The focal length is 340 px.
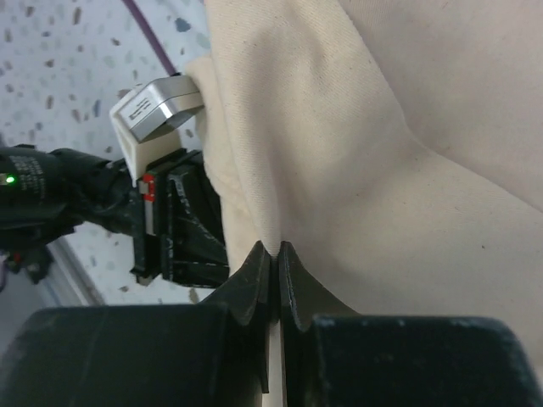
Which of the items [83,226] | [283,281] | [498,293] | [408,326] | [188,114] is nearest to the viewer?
[408,326]

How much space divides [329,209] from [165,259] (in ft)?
0.475

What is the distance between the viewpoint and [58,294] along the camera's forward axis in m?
0.491

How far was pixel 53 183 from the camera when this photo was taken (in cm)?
23.7

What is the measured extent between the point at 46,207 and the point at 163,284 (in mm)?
161

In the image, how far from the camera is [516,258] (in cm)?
17.7

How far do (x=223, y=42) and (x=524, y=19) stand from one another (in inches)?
6.31

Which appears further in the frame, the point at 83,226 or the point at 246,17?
the point at 83,226

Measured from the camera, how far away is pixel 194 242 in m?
0.257

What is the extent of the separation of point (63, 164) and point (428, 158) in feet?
0.857

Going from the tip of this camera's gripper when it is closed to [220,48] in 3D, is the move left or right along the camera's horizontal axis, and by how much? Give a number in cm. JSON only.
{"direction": "left", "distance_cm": 2.1}

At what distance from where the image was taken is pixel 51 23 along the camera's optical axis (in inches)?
15.60

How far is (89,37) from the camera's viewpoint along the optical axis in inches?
14.33

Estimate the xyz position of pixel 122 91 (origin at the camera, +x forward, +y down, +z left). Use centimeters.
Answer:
(35.0, -12.3, 16.5)

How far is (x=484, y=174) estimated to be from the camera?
18.8 centimetres

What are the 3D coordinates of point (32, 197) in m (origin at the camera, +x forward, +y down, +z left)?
(0.222, -0.007, 0.165)

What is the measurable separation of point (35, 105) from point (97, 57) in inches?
6.13

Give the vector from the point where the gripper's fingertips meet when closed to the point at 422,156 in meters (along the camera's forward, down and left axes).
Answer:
(0.040, -0.048, -0.084)

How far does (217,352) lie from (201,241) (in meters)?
0.226

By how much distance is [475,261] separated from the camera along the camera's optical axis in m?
0.182

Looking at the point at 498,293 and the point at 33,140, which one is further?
the point at 33,140

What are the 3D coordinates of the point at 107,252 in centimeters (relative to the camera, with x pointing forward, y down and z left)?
(41.2, 5.4, 21.2)

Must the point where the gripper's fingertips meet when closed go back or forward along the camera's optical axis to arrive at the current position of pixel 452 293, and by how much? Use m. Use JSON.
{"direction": "forward", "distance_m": 0.037}

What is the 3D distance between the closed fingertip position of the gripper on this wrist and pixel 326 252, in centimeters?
4.7

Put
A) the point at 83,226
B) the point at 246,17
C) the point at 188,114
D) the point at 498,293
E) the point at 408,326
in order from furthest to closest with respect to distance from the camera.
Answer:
the point at 83,226 → the point at 188,114 → the point at 498,293 → the point at 246,17 → the point at 408,326

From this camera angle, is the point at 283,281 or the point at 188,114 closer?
the point at 283,281

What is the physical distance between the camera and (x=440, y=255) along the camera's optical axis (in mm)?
186
